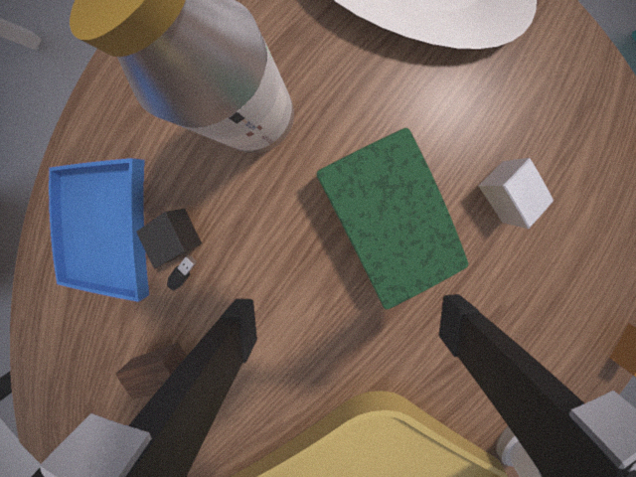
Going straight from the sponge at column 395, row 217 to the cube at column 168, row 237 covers 14.2 cm.
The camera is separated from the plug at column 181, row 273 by 19.8 cm.
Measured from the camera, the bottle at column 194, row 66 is 7.0 cm away.
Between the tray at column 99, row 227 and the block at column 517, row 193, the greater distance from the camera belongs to the tray.
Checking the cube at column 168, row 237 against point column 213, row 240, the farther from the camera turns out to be point column 213, row 240.
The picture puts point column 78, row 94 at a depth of 18.8 cm.
